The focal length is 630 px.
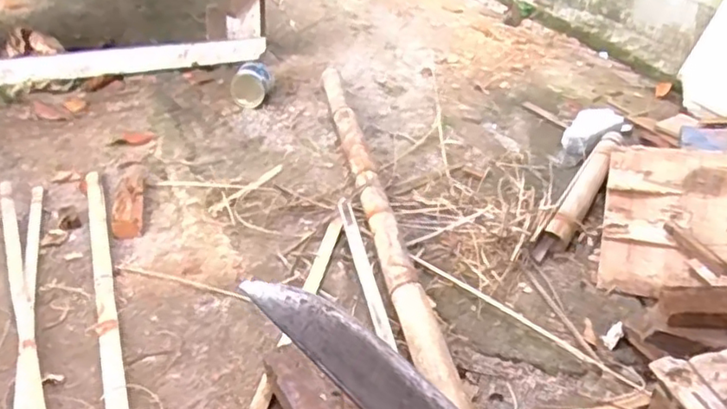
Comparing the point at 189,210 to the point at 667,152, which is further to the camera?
the point at 667,152

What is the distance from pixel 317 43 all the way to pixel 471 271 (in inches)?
54.25

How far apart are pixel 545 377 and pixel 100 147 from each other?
1246 millimetres

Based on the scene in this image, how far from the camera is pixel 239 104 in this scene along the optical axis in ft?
6.27

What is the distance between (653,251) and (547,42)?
4.349 ft

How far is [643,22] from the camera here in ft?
7.49

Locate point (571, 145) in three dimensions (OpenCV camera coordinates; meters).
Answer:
(0.562, -0.160, 1.690)

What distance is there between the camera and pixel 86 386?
3.308 ft

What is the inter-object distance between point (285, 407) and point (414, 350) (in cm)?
22.8

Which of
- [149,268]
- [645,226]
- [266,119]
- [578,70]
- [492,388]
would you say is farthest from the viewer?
[578,70]

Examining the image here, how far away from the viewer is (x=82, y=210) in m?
1.41

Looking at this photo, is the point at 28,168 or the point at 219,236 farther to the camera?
the point at 28,168

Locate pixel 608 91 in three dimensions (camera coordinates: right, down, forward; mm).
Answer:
(808, -372, 2059)

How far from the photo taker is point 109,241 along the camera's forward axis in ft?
4.31

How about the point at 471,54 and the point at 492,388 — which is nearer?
the point at 492,388

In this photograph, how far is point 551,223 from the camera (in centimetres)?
133.4

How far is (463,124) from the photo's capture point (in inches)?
70.50

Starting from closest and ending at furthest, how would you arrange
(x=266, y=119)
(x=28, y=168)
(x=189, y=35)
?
(x=28, y=168)
(x=266, y=119)
(x=189, y=35)

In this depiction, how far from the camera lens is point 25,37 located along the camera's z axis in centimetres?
191.0

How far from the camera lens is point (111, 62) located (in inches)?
77.91

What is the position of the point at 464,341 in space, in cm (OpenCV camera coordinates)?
(18.5, 25.2, 114.6)

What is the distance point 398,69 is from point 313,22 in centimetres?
57.9

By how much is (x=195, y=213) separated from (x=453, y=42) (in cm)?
142.1
